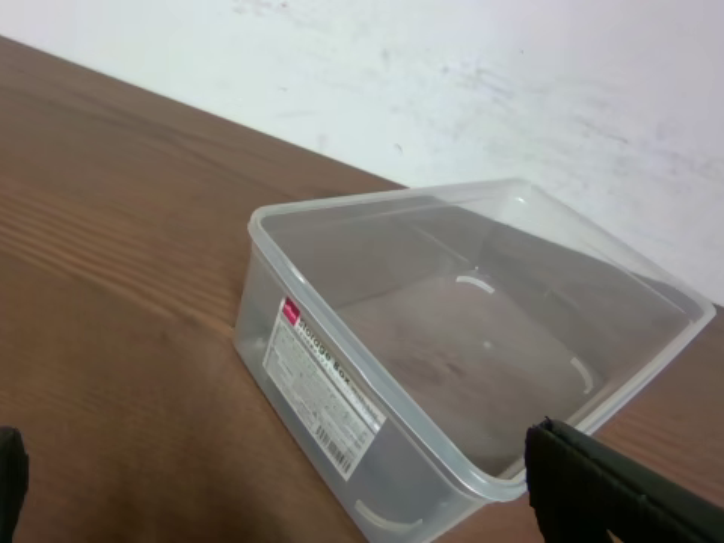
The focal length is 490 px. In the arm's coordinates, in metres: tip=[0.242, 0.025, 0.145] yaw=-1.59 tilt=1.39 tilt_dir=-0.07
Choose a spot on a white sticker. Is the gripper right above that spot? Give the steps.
White sticker: pixel (341, 417)
Going straight down, the gripper lands: below the image
Gap right in the image ≈ 0.056 m
Gap up in the image ≈ 0.091 m
Image right, in the arm's axes = (cos(yaw), sin(yaw)) = (cos(-1.59), sin(-1.59)) = (-0.019, -1.000)
Image up, in the arm's axes = (-sin(yaw), cos(yaw)) = (1.000, -0.019)
Move = gap right × image right + gap up × image up = 0.056 × (-0.019, -1.000) + 0.091 × (1.000, -0.019) = (0.090, -0.058) m
Target = tip + move = (0.242, 0.025) + (0.090, -0.058) = (0.332, -0.033) m
Length of the move = √(0.090² + (-0.058)²) = 0.107 m
Lined up (within 0.02 m)? 0.107 ≥ 0.02, so no
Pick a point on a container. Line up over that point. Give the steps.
Container: pixel (456, 317)
Going straight down, the gripper lands: below the image
Gap right in the image ≈ 0.197 m
Gap up in the image ≈ 0.265 m
Image right, in the arm's axes = (cos(yaw), sin(yaw)) = (cos(-1.59), sin(-1.59)) = (-0.019, -1.000)
Image up, in the arm's axes = (-sin(yaw), cos(yaw)) = (1.000, -0.019)
Move = gap right × image right + gap up × image up = 0.197 × (-0.019, -1.000) + 0.265 × (1.000, -0.019) = (0.261, -0.202) m
Target = tip + move = (0.242, 0.025) + (0.261, -0.202) = (0.503, -0.177) m
Length of the move = √(0.261² + (-0.202)²) = 0.330 m
Lined up before moving (within 0.02 m)? 0.330 ≥ 0.02, so no
